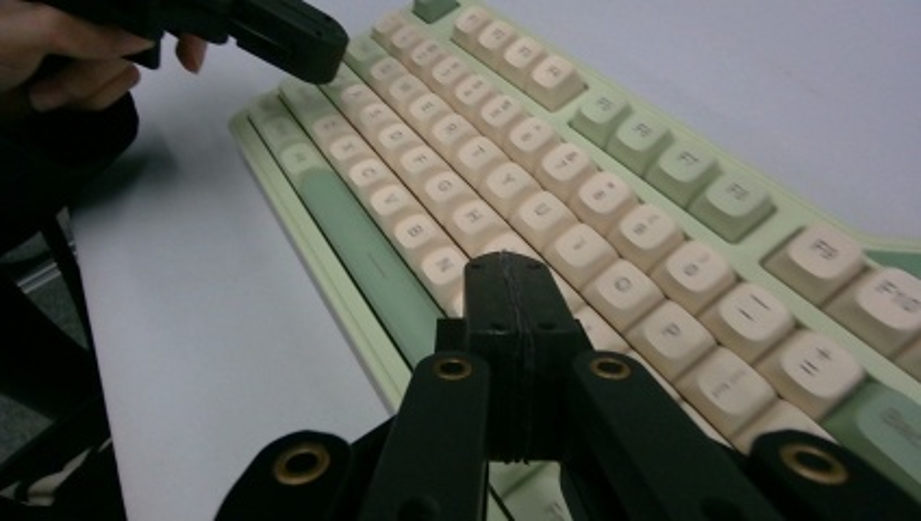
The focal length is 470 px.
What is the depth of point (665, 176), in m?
0.156
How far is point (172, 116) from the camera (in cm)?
28.7
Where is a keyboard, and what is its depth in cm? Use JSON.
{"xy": [468, 150], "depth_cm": 18.4}
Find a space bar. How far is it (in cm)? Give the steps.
Location: (407, 311)
Endpoints: (350, 277), (392, 247)
Apparent span = √((392 - 350)² + (277 - 247)²) = 52 px
Physical span ≈ 1.8 cm
Distance = focal length × physical span / apparent span = 470 × 1.8 / 52 = 16.3 cm
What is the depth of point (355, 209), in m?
0.182
